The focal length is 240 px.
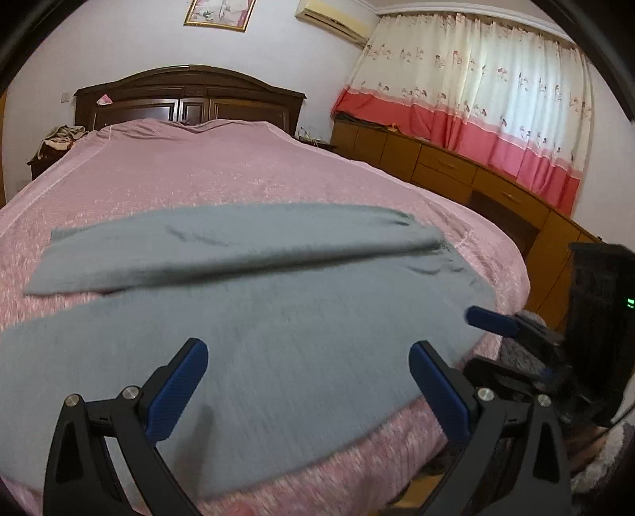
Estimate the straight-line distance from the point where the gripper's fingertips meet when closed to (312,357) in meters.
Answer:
0.064

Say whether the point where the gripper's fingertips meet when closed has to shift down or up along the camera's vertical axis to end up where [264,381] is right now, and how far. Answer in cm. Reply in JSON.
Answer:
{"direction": "down", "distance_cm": 4.4}

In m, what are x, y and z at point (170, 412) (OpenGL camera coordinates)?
(-0.051, -0.053, -0.070)

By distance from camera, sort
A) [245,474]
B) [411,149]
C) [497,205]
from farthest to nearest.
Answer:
[411,149], [497,205], [245,474]

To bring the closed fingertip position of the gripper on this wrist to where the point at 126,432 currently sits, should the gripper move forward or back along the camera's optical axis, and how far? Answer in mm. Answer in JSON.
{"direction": "back", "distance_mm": 86}

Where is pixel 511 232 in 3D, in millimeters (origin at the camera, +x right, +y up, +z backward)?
(1493, 278, -1278)

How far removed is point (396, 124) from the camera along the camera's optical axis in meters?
2.040

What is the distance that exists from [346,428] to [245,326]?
0.372 feet

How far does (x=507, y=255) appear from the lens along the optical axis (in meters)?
0.481

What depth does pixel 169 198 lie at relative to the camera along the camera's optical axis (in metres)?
0.379

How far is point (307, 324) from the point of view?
0.693ft

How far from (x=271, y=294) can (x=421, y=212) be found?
550mm

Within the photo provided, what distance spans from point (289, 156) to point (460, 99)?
191.7cm

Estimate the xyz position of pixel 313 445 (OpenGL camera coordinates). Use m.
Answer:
(0.005, -0.111, -0.127)

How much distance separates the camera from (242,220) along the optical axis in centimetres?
31.7

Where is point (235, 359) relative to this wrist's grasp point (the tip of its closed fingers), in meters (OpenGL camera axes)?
(-0.052, -0.031, -0.037)

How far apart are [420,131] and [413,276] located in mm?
2288

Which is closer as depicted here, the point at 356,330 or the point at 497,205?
the point at 356,330

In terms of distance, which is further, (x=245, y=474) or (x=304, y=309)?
(x=304, y=309)

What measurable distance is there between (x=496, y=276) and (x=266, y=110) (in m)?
2.380

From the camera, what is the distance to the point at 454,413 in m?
0.062

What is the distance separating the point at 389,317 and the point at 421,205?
58.2 cm

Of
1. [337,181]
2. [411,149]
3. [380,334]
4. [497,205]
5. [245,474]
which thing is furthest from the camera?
[411,149]

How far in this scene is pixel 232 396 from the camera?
0.144m

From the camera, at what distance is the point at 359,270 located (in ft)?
0.968

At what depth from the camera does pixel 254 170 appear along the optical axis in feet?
2.009

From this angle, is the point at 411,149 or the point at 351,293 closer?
the point at 351,293
